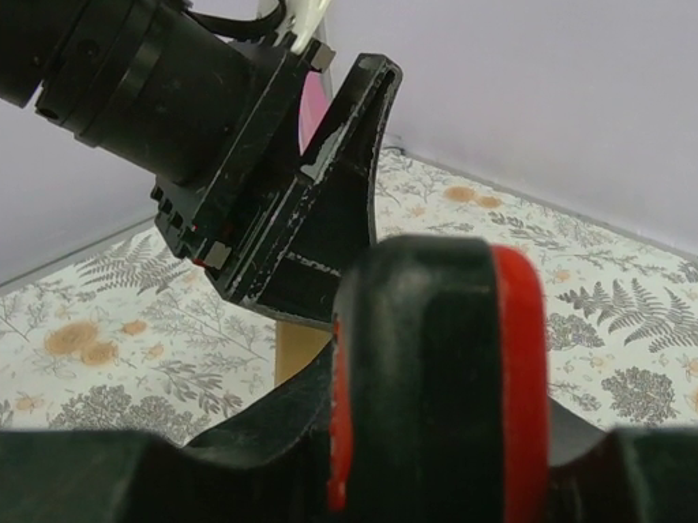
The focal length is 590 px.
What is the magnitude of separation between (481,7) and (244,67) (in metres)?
0.540

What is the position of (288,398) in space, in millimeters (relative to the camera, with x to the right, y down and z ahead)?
(-9, 22, 96)

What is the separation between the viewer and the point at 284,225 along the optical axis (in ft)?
0.668

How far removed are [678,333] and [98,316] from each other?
541mm

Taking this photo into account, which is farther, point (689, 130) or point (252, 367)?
point (689, 130)

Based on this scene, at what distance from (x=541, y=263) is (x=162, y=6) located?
0.483 meters

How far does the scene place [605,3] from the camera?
56.3cm

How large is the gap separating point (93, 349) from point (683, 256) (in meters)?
0.589

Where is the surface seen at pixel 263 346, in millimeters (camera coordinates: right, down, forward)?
(-74, 76, 536)

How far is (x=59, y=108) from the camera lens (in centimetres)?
19.7

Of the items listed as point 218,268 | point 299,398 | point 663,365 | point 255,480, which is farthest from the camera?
point 663,365

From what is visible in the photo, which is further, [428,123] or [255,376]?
[428,123]

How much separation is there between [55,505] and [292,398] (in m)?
0.062

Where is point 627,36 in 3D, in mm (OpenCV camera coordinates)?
(280, -227, 563)

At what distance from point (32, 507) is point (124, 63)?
0.183 meters

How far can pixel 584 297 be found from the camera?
21.61 inches

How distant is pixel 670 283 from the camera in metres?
0.555

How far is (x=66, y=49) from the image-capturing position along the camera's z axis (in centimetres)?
18.5

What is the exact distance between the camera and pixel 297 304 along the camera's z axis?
0.749ft

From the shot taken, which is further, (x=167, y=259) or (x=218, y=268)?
(x=167, y=259)

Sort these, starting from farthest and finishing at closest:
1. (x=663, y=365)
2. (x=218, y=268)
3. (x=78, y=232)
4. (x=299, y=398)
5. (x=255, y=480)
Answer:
(x=78, y=232)
(x=663, y=365)
(x=218, y=268)
(x=299, y=398)
(x=255, y=480)

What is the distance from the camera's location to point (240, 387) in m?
0.498

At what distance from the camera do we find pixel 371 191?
0.727 feet
